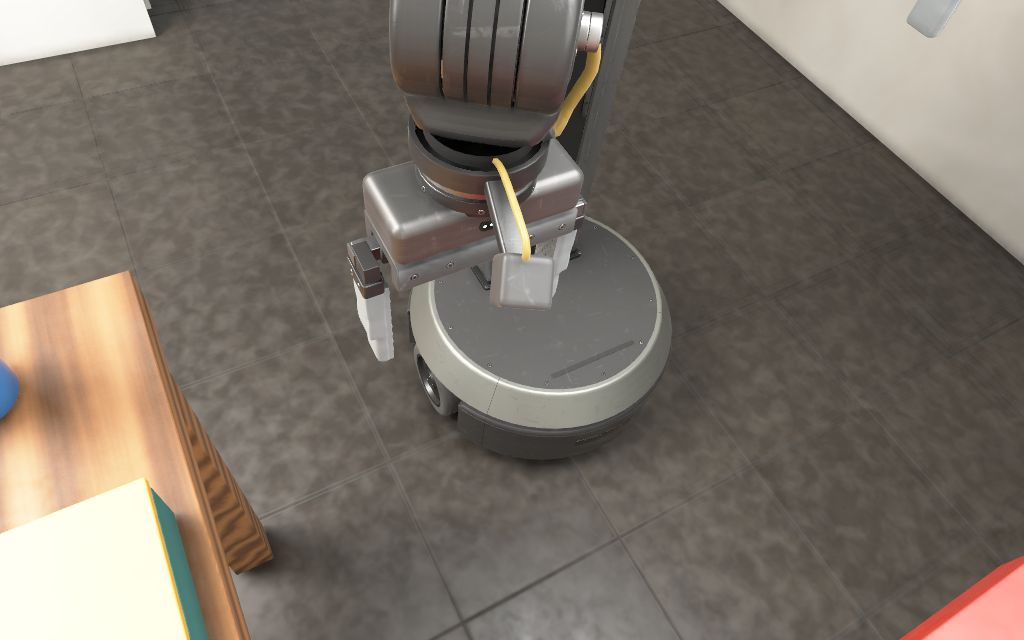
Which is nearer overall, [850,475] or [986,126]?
[850,475]

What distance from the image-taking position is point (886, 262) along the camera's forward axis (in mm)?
1899

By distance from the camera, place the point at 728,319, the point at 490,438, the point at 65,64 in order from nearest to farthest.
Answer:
1. the point at 490,438
2. the point at 728,319
3. the point at 65,64

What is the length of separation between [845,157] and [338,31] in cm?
168.0

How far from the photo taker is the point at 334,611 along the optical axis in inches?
49.20

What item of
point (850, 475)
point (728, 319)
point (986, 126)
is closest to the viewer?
point (850, 475)

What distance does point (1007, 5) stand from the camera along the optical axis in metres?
1.760

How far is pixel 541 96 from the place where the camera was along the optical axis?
0.277 metres

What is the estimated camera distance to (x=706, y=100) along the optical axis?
2.243 m

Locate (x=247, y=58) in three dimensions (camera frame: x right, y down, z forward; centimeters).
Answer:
(-82.4, -81.5, 213.4)

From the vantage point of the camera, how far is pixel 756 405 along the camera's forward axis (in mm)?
1591

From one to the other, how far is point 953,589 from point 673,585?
58.2cm

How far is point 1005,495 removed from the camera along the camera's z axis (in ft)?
4.989

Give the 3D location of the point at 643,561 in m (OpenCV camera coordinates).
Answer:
(0.261, 0.479, 1.357)

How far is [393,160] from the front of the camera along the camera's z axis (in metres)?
1.938

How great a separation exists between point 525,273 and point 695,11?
8.569ft

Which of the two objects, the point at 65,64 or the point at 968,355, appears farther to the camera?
the point at 65,64

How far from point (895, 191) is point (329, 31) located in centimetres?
185.9

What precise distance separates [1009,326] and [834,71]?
98.8cm

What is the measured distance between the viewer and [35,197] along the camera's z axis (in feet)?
5.688

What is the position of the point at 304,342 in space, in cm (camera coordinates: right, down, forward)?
(-47.5, 5.2, 156.8)

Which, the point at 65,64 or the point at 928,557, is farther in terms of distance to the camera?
the point at 65,64

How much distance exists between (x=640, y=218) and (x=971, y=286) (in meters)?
0.923
